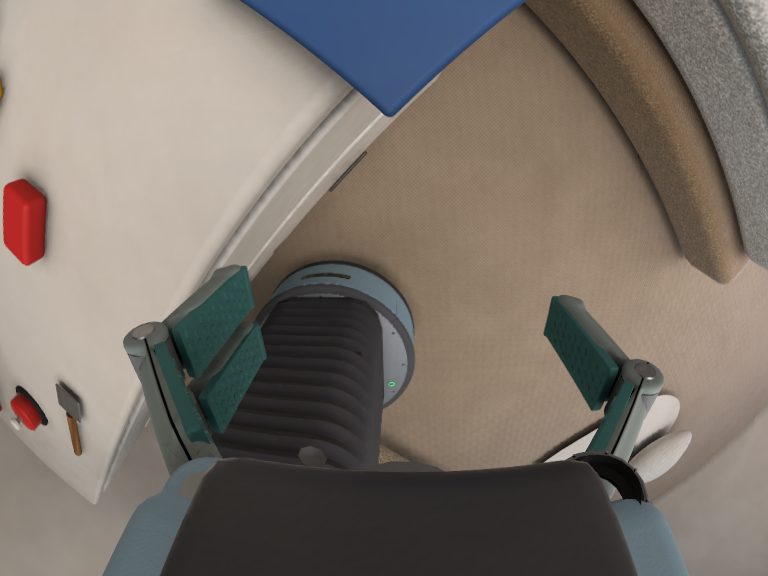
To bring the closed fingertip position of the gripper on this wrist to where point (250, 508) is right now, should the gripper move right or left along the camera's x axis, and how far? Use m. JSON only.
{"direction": "left", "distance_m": 0.016}

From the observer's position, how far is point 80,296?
0.258m

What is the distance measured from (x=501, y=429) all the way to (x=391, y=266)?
95.4cm

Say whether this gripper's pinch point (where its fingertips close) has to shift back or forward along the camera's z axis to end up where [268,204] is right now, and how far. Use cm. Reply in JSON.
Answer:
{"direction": "forward", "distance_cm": 12.8}

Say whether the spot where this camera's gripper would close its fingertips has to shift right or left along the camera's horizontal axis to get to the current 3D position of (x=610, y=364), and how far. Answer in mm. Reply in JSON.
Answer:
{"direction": "right", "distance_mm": 61}

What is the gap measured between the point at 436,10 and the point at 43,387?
720 millimetres

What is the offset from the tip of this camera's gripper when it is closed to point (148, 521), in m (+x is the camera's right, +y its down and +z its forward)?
(-0.040, 0.021, -0.101)

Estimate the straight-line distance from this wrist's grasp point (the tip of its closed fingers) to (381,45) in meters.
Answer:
0.136

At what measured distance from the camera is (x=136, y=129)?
0.618 feet

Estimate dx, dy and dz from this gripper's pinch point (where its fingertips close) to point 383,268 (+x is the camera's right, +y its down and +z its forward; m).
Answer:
(-0.009, -0.074, 0.965)

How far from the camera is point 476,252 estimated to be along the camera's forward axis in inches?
41.59

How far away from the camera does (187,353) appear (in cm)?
8.6

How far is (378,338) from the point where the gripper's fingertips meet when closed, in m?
0.721

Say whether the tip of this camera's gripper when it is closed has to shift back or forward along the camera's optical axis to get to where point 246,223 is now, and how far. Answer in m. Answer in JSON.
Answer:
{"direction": "forward", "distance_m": 0.130}

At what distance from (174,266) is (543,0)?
0.985 m

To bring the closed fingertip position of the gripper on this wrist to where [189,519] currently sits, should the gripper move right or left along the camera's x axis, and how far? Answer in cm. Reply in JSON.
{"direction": "left", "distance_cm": 2.0}

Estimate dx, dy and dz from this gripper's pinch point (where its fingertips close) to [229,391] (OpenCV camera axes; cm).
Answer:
(-6.2, 2.6, -2.4)

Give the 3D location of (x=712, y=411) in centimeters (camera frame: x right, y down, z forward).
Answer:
(224.1, 84.3, 141.8)

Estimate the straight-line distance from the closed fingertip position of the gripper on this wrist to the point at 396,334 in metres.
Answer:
0.794

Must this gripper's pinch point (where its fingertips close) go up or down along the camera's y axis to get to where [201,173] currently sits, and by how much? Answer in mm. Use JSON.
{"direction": "up", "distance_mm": 91}
